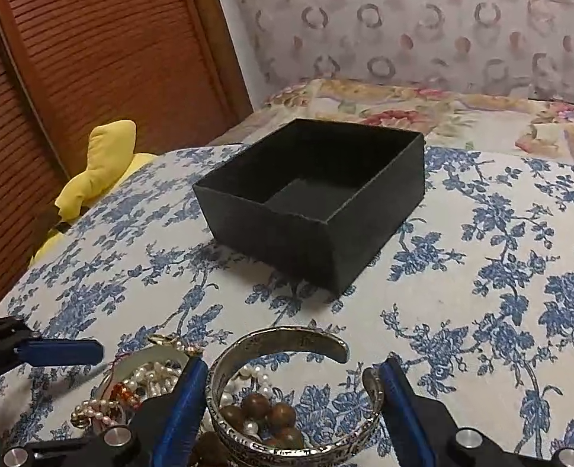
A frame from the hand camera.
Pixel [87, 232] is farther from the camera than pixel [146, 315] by 5.8 inches.
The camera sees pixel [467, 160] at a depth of 12.5 inches.
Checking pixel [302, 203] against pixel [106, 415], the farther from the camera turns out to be pixel [302, 203].
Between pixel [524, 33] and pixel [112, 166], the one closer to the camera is pixel [112, 166].
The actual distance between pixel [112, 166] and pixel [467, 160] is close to 24.9 inches.
